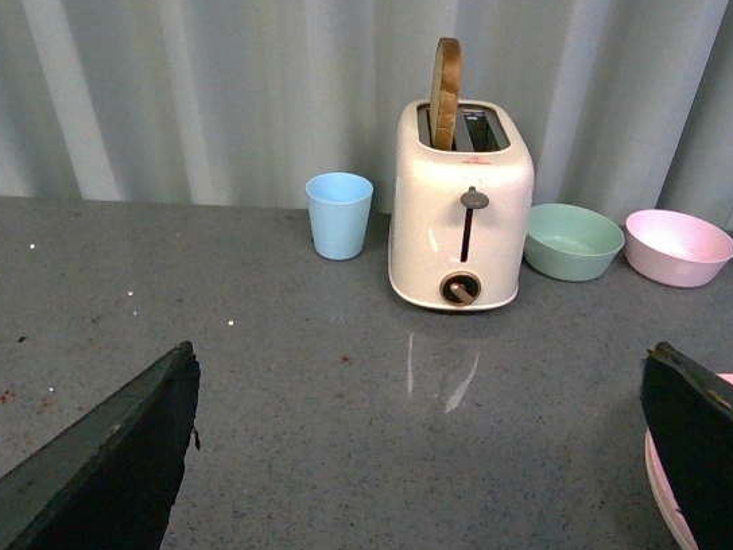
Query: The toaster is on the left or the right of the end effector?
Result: From what I can see, right.
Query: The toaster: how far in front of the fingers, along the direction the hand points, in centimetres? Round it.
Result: 35 cm.
